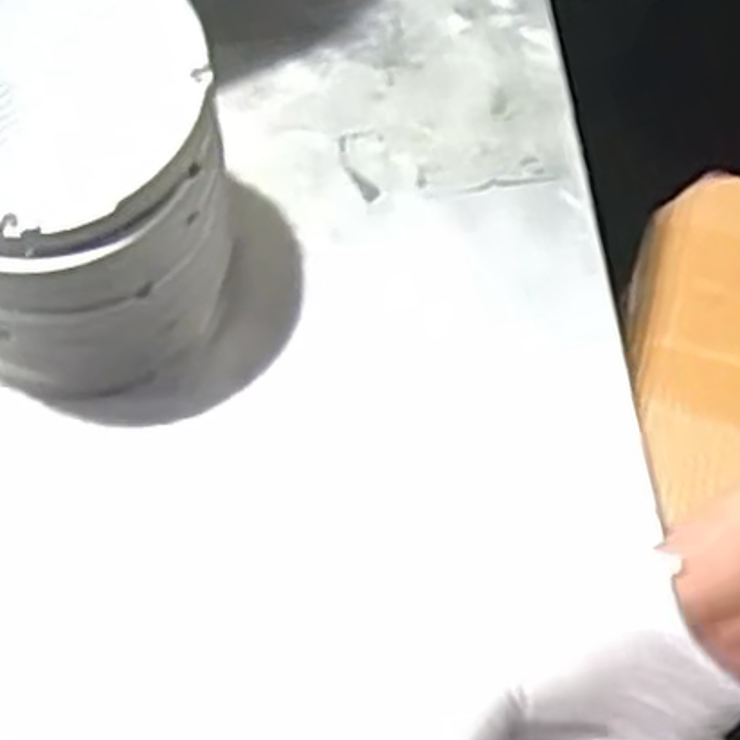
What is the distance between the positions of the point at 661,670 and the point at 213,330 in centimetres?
31.7

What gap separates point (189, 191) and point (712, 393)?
48.5 cm

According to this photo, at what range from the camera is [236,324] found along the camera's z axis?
612 mm

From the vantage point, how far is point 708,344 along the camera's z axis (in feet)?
2.910

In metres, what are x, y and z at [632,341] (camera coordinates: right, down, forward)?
(0.191, -0.020, 0.889)

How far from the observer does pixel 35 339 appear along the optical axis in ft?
1.759

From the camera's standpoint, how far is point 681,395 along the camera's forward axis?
2.831ft

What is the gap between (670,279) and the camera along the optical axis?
91.8cm

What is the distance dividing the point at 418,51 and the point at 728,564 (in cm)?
41.2

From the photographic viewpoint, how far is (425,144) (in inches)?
26.00

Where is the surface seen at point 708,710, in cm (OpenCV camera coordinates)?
(10.4, 10.4, 37.0)

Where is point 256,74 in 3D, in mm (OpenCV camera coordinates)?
(-64, -166, 693)

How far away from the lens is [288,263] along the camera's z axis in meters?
0.626

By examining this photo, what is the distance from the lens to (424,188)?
2.120ft

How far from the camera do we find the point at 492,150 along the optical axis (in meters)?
0.663
